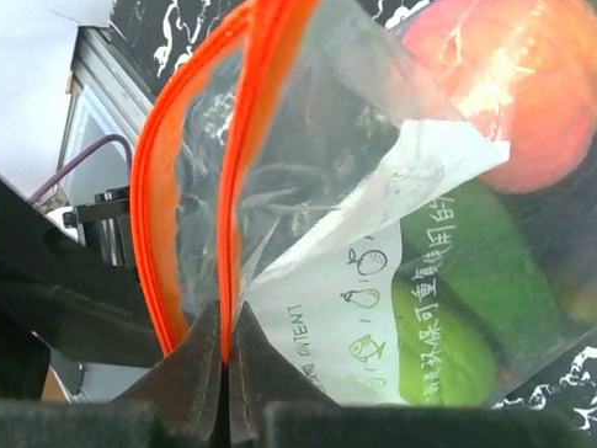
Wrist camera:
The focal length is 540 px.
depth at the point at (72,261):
136 millimeters
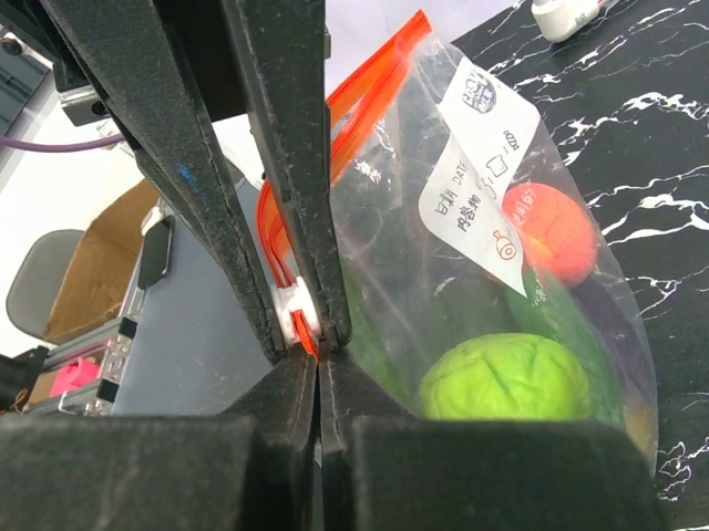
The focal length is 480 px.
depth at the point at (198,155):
93 millimeters
